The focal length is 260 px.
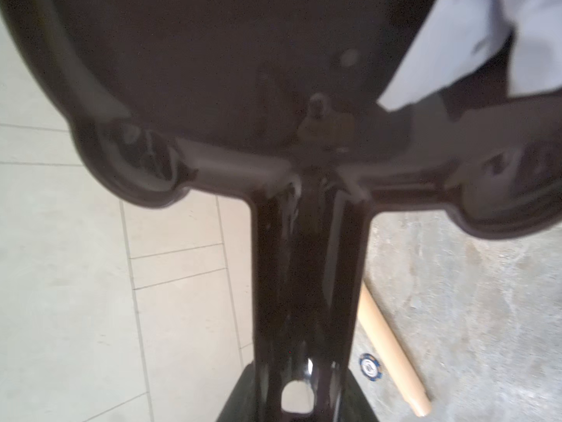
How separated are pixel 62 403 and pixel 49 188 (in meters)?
0.220

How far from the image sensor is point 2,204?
0.932ft

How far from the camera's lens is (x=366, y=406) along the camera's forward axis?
6.1 cm

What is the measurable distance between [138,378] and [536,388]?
0.457 m

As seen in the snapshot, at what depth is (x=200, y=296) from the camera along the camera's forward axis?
1.257 ft

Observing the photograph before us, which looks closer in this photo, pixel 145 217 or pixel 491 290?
pixel 491 290

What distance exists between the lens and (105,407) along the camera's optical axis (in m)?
0.297

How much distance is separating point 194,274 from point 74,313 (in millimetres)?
138

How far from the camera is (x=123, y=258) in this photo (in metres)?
0.337

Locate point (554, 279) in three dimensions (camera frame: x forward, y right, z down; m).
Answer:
(0.241, 0.273, 0.063)

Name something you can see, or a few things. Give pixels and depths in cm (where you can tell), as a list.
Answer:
- tan rod (391,350): 35.2 cm
- dark dustpan (215,60)
- lavender scrap (516,40)

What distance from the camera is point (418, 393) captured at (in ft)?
1.089

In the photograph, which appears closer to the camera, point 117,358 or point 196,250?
point 117,358

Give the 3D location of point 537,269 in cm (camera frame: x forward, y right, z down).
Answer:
(25.0, 26.4, 5.6)

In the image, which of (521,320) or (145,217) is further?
(145,217)

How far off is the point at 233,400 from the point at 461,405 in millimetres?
393

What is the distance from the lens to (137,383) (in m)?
0.320

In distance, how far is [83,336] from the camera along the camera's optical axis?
11.79 inches
